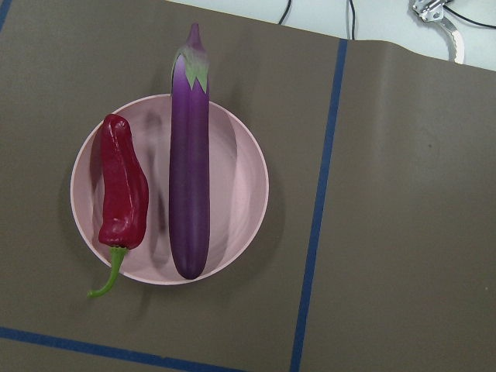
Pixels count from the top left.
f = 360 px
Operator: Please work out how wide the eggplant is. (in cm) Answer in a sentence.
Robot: The estimated width of the eggplant is 4 cm.
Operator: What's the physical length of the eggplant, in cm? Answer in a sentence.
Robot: The maximum extent of the eggplant is roughly 24 cm.
